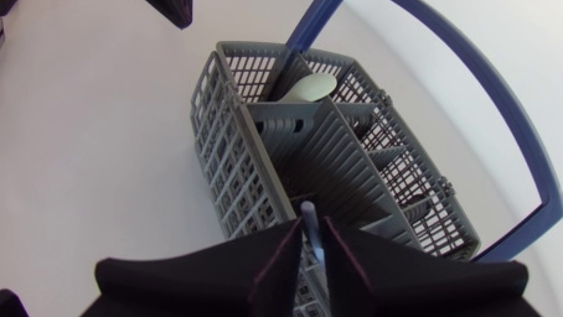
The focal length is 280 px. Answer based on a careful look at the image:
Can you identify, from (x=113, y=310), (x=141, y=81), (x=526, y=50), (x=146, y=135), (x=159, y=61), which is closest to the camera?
(x=113, y=310)

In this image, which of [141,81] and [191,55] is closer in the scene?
[141,81]

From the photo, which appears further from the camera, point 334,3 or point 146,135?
point 146,135

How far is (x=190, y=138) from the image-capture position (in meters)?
0.284

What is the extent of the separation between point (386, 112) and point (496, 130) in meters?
0.469

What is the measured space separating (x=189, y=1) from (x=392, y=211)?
0.180 meters

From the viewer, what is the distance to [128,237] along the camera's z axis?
0.202 metres

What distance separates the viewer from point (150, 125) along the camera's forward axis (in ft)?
0.892

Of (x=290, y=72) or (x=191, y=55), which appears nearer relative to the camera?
(x=290, y=72)

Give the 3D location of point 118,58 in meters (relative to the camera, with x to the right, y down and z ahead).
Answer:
(-0.214, -0.125, 0.305)

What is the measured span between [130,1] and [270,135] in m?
0.404

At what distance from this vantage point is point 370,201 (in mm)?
183

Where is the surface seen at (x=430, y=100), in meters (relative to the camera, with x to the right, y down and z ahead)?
(0.362, -0.141, 0.611)

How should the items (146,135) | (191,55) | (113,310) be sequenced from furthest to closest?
(191,55), (146,135), (113,310)

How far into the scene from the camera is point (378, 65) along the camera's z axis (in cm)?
59.5

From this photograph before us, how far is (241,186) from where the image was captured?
0.582 feet

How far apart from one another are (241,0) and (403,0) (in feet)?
1.615

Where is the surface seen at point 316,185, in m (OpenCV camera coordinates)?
(0.028, 0.021, 0.224)

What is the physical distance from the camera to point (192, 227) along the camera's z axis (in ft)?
0.757

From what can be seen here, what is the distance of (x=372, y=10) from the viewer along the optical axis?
0.741 metres

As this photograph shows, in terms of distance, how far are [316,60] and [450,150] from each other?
0.409 m

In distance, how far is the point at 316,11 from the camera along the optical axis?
0.651 ft

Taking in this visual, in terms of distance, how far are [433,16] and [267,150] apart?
15.3 cm
